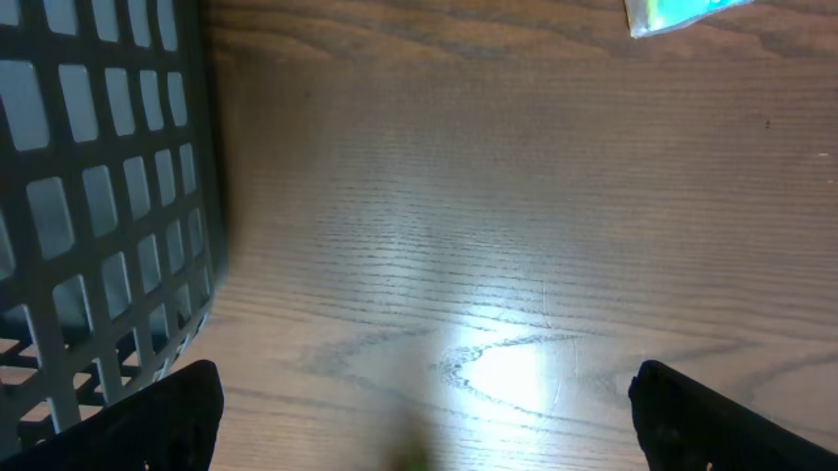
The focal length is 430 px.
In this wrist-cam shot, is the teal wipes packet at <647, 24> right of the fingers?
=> Yes
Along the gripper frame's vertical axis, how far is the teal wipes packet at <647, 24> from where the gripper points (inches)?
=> up by 3.0
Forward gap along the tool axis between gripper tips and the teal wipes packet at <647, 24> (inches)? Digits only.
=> 6.4
